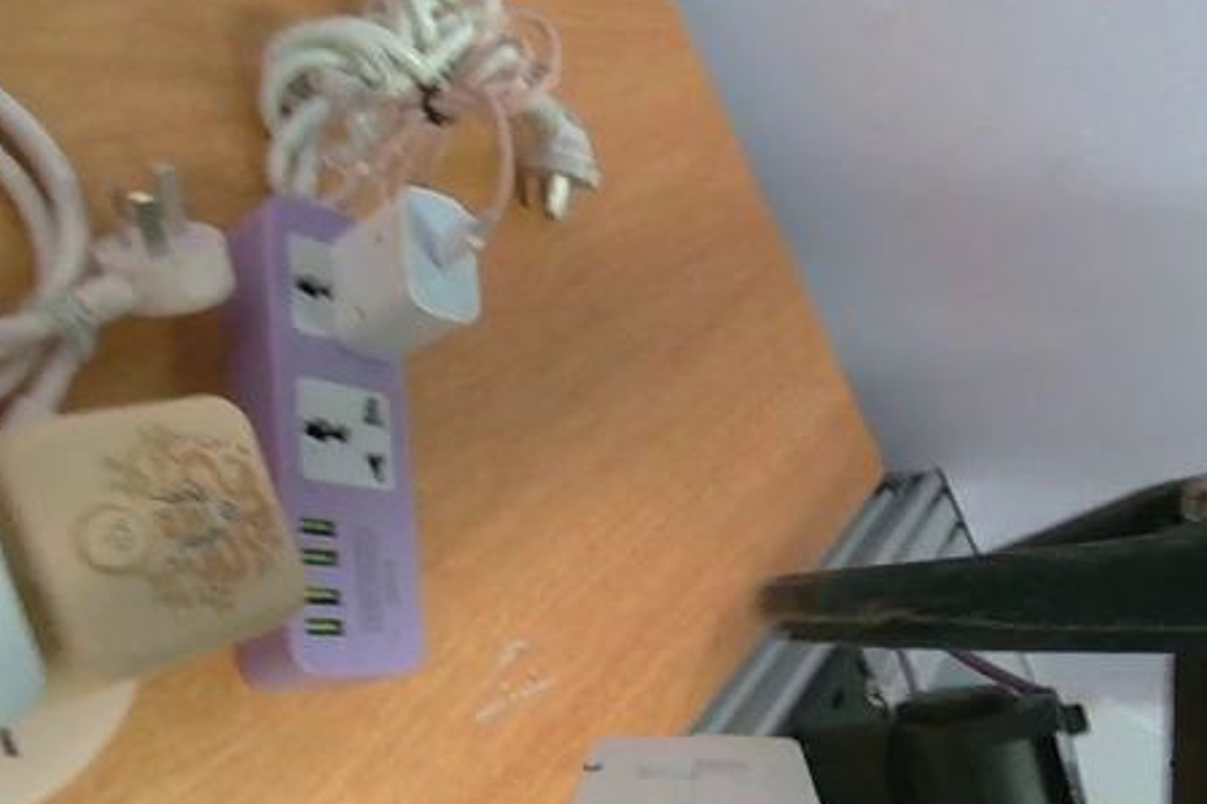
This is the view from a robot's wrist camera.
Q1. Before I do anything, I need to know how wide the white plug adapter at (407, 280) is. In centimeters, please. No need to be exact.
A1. 5 cm

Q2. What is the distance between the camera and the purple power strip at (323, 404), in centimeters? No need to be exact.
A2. 33 cm

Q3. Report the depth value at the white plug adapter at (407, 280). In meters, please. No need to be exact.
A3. 0.32 m

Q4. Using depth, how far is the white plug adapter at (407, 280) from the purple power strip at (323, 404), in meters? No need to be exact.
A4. 0.05 m

